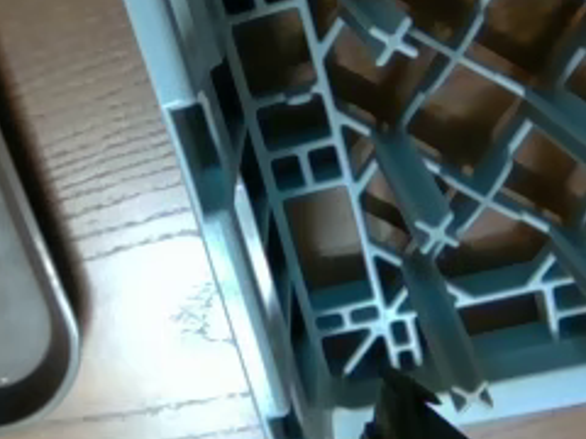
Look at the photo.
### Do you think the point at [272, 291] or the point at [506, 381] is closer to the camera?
The point at [272, 291].

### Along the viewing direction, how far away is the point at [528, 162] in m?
0.309 m.

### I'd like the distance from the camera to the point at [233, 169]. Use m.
0.217 m.

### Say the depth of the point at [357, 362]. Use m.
0.327 m.

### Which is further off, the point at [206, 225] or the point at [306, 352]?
The point at [306, 352].

